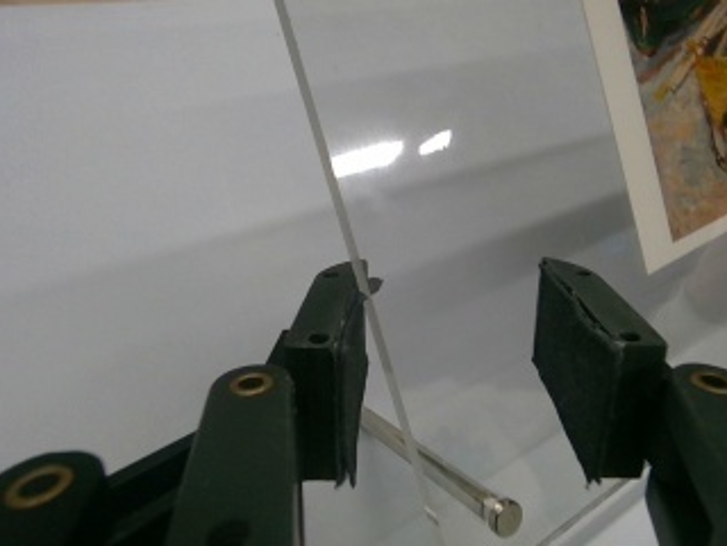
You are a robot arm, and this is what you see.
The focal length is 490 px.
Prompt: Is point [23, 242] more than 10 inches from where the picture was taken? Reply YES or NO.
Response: NO

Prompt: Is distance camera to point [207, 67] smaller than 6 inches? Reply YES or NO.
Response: NO

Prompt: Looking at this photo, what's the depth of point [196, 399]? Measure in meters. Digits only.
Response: 0.166

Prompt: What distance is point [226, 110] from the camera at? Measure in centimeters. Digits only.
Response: 27.4

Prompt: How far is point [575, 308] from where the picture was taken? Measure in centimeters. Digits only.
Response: 8.7

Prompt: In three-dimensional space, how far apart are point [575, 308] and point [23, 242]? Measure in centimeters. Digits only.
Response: 20.6

